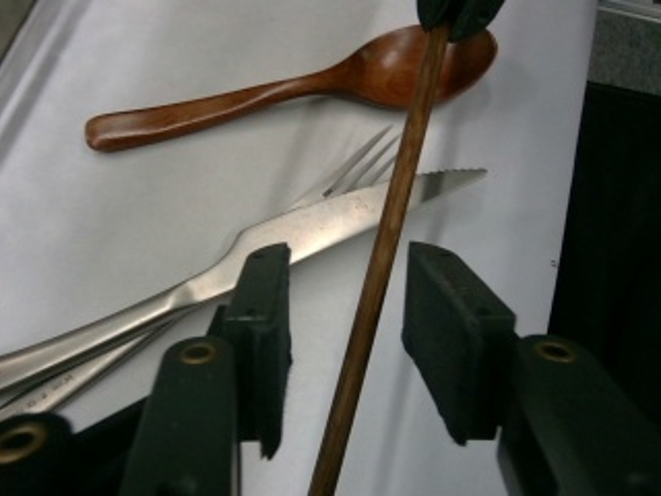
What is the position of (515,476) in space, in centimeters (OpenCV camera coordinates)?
(2.7, 3.4, 6.7)

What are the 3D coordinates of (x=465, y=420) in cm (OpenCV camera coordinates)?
(2.3, 2.9, 7.7)

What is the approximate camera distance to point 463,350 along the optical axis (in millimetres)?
77

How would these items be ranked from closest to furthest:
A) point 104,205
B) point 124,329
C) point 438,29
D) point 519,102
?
point 438,29, point 124,329, point 104,205, point 519,102

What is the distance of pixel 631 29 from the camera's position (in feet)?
3.22

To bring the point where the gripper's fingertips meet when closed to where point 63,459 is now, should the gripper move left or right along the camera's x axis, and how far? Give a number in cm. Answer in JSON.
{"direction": "left", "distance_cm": 3.7}

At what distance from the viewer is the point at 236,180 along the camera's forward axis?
193mm

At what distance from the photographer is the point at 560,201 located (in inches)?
7.82

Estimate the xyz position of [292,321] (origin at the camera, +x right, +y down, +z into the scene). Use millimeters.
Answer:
(-15, 29, 177)

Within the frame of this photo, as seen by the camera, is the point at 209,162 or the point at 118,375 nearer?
the point at 118,375

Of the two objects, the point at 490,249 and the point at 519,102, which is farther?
the point at 519,102

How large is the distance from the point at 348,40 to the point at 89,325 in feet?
0.56

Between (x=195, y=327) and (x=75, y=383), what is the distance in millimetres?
47

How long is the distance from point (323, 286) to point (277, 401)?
108 millimetres

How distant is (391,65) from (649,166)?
0.19 meters

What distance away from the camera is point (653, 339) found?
0.681 feet

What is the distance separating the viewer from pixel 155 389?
6.0 cm

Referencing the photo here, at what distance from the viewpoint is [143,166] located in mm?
192

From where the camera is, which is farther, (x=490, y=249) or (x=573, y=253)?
(x=573, y=253)

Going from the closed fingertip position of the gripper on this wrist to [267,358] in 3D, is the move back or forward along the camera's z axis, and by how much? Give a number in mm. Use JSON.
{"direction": "back", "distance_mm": 41}

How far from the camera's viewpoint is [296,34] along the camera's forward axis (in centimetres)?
21.7

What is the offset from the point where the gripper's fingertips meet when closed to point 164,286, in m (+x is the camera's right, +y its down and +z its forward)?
(-0.072, 0.008, 0.064)

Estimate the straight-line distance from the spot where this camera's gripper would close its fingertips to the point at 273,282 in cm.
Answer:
3.2

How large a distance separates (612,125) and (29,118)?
341 mm

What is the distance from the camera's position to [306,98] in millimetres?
207

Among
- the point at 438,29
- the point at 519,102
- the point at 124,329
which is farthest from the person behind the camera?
the point at 519,102

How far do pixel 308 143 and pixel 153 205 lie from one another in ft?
0.24
